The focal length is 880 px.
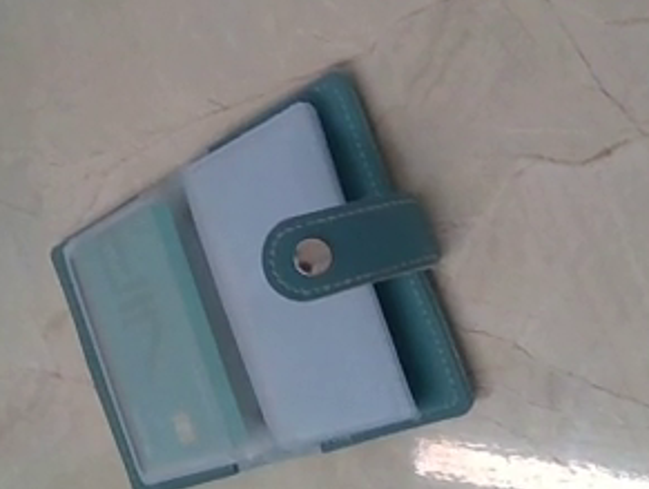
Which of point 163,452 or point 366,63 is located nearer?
point 366,63

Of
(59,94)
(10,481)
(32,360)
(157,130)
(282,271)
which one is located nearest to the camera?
(282,271)

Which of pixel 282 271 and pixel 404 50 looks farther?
pixel 404 50

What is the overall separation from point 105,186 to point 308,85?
4.18 inches

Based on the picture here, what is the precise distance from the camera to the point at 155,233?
0.301 metres

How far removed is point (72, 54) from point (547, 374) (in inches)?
8.25

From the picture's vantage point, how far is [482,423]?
248 mm

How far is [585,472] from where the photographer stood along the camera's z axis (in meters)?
0.232

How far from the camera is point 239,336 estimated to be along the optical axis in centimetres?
28.3

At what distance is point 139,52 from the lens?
0.307 metres

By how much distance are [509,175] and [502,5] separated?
44 mm

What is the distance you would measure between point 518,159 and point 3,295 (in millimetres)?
247

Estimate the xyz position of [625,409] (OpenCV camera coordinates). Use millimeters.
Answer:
(76, 42, 222)

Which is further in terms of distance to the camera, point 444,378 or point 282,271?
point 444,378

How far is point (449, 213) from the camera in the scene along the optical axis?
24.4cm

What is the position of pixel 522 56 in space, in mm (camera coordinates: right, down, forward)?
(51, -48, 224)

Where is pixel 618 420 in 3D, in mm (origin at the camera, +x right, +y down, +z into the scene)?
(75, 45, 224)

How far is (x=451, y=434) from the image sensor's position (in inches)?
10.02

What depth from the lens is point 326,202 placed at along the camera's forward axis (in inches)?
9.93

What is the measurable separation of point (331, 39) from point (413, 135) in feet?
0.128

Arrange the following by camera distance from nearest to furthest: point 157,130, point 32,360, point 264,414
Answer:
point 264,414, point 157,130, point 32,360

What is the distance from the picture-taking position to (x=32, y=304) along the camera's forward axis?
36.9 centimetres

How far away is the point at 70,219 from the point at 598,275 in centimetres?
21.0
